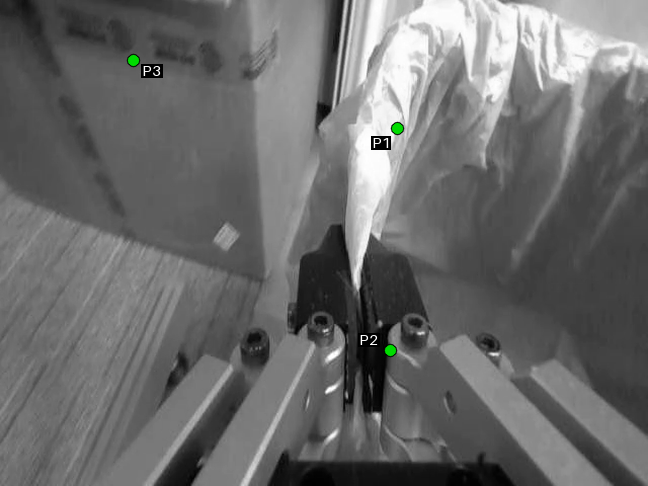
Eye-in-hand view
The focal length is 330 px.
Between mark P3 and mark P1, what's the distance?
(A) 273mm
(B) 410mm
B
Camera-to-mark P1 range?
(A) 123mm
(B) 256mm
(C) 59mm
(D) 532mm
A
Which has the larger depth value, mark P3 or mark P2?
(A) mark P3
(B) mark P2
A
